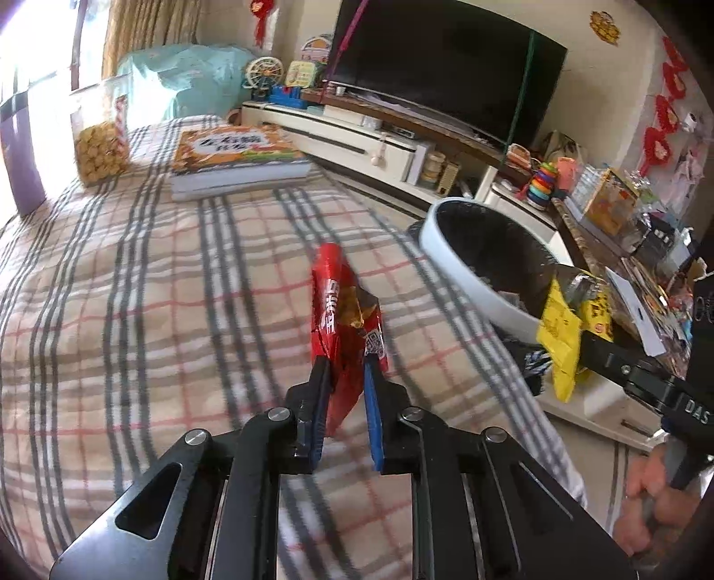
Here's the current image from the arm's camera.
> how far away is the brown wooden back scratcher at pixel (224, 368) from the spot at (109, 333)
Not in this picture
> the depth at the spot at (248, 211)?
22.9 cm
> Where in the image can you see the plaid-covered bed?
(156, 290)
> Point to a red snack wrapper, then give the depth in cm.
(343, 307), 12.0 cm
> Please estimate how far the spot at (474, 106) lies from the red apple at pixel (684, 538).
Not in this picture
